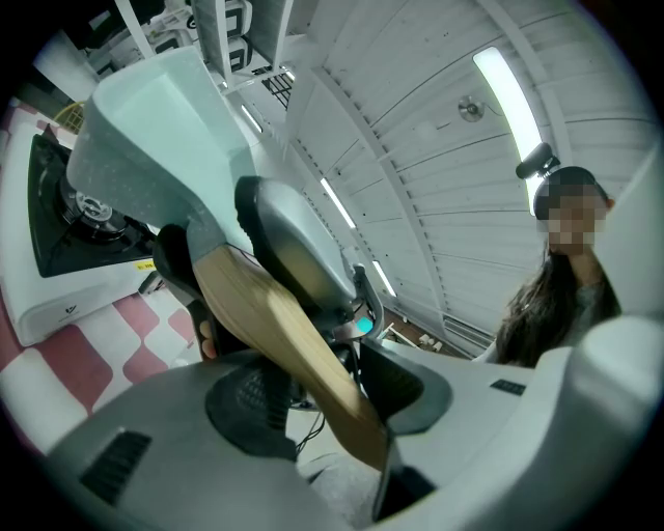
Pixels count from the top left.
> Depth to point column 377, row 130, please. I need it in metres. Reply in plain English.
That's 1.63 m.
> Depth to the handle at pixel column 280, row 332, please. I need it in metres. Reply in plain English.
That's 0.07 m.
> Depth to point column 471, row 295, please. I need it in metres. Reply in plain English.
That's 2.15 m.
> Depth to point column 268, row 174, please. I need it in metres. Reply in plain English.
That's 4.17 m.
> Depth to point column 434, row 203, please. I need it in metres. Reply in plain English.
That's 1.80 m.
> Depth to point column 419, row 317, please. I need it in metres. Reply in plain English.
That's 3.81 m.
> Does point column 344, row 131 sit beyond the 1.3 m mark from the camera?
Yes
